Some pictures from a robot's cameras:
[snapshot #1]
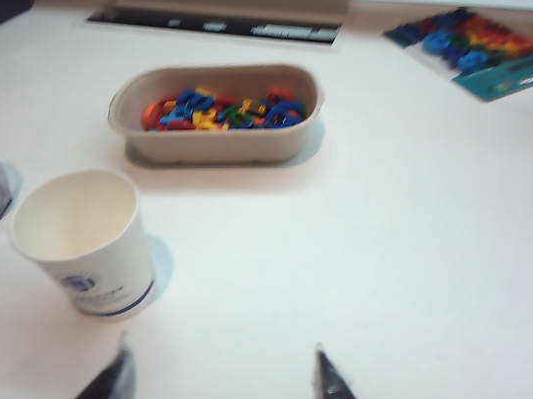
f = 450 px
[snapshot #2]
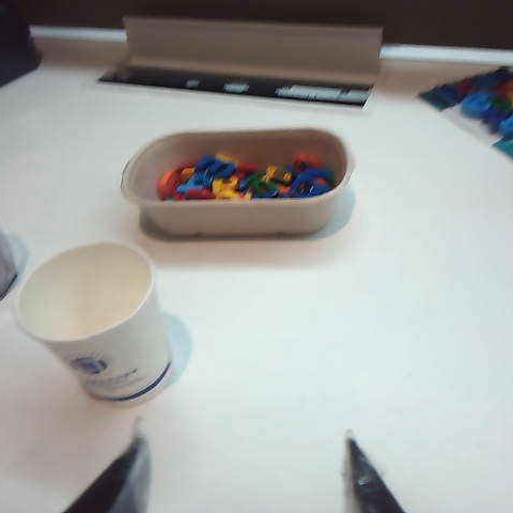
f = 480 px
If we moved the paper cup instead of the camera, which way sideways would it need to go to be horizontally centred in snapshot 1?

Right

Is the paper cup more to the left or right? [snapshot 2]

Left

